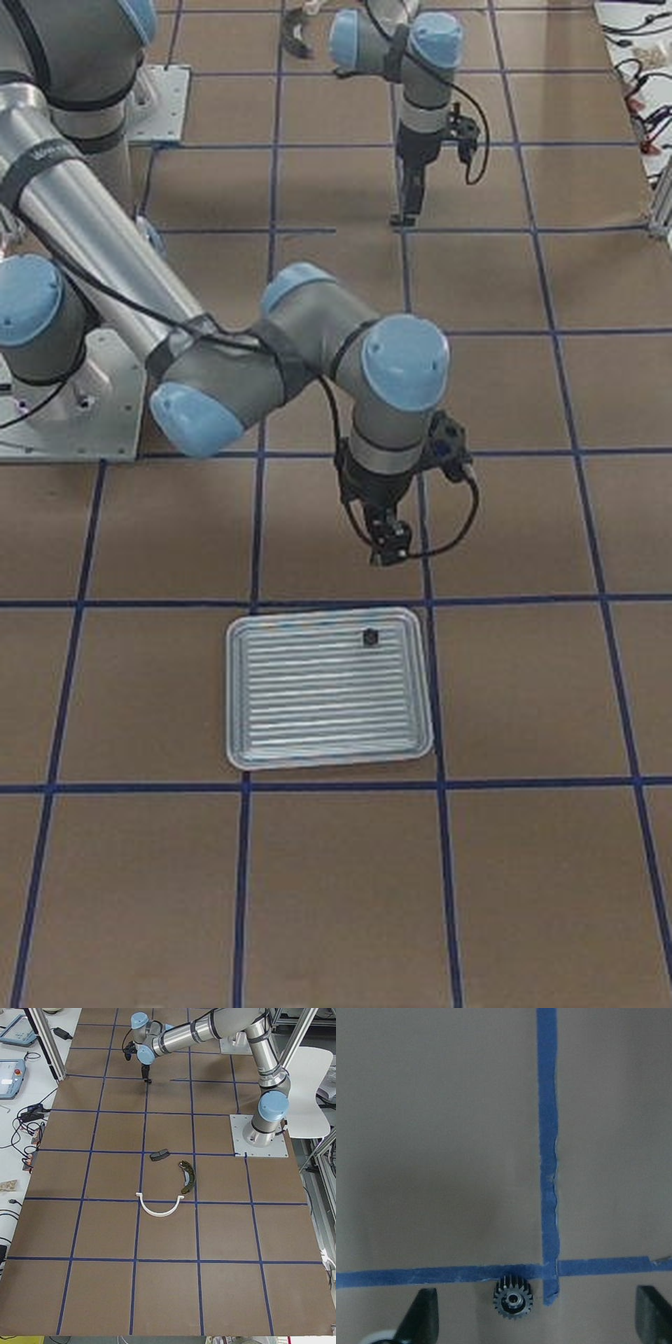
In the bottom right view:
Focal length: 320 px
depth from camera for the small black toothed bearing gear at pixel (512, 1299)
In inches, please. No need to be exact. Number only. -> 7
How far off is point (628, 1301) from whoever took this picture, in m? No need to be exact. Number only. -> 0.19
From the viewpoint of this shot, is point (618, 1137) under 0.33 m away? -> yes
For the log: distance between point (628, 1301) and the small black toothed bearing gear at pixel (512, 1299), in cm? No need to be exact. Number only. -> 7
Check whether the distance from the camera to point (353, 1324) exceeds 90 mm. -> yes
